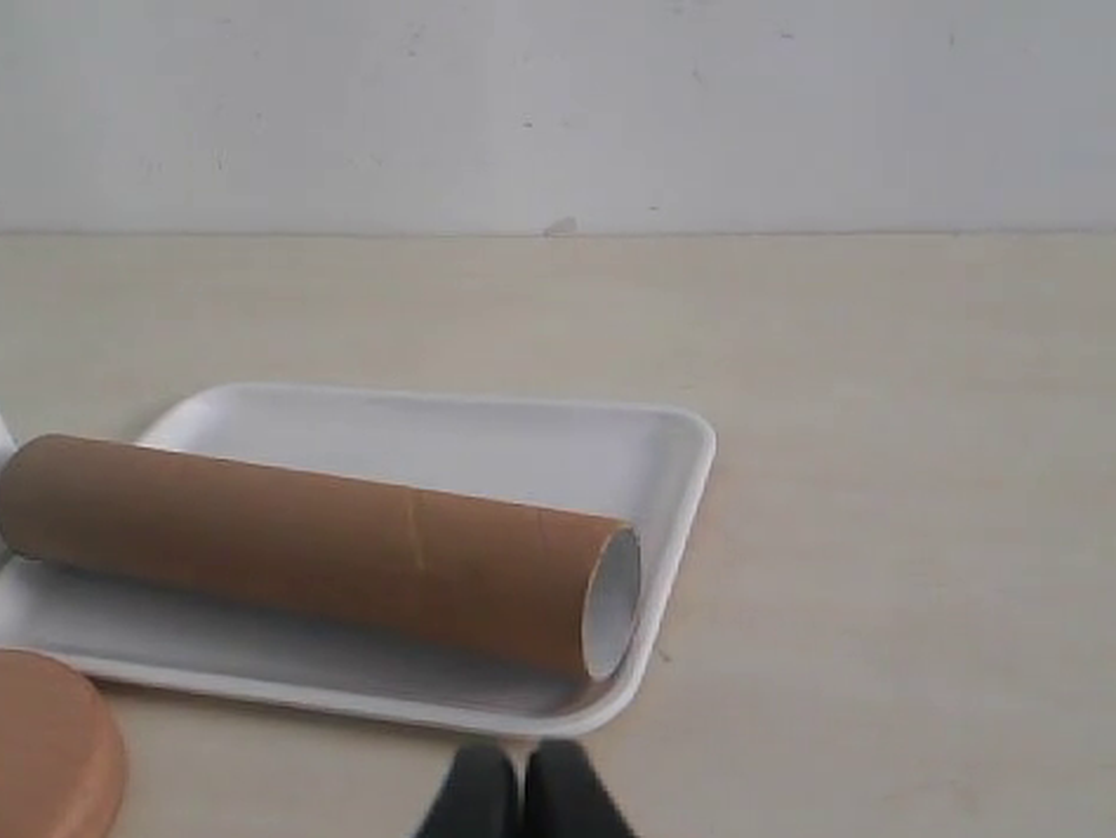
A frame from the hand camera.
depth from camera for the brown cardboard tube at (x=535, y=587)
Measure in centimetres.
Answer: 35.3 cm
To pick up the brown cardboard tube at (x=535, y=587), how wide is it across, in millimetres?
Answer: 49 mm
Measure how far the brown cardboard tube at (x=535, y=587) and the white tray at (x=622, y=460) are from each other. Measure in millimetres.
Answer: 152 mm
